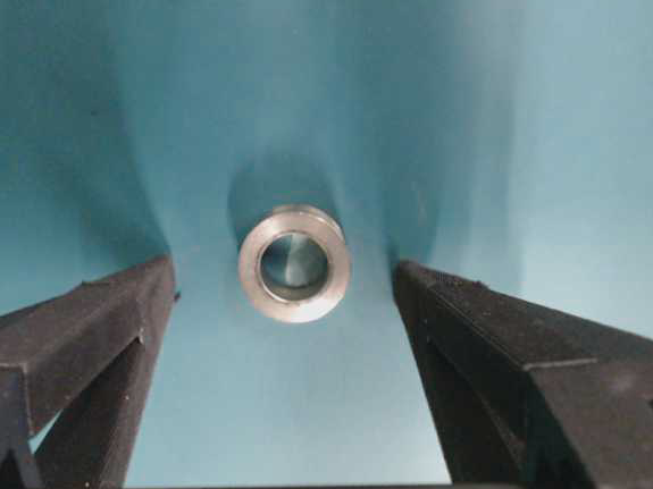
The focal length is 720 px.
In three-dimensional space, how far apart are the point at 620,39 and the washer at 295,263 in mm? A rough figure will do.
71
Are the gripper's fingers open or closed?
They are open.
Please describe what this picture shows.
A small, silver-coloured metal ring rests on a smooth blue surface between the two dark fingers of a gripper.
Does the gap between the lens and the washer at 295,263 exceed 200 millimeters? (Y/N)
N
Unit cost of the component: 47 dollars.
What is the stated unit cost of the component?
47 dollars
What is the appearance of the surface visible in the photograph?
It is a smooth, blue surface that appears paler towards the right.
